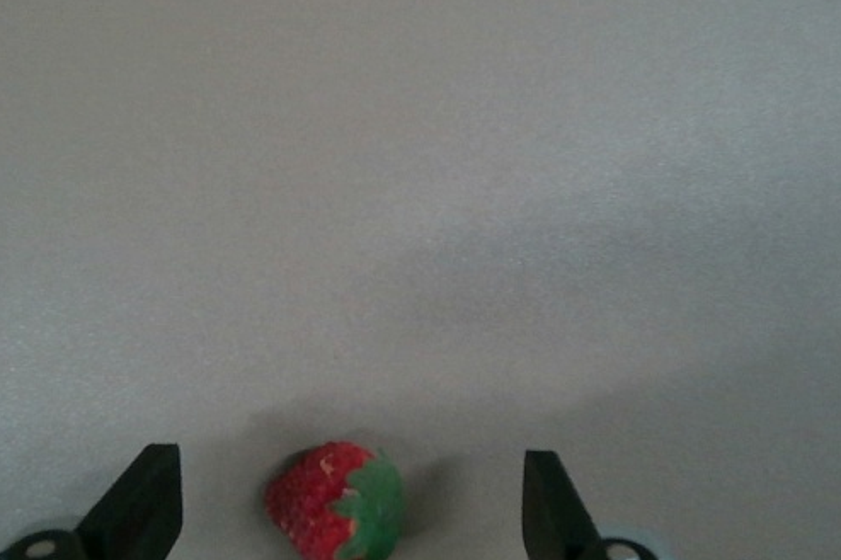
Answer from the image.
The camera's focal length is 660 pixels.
- TCP line-up move for the small red strawberry near (334, 506): Left by 0.2 inches, down by 0.1 inches
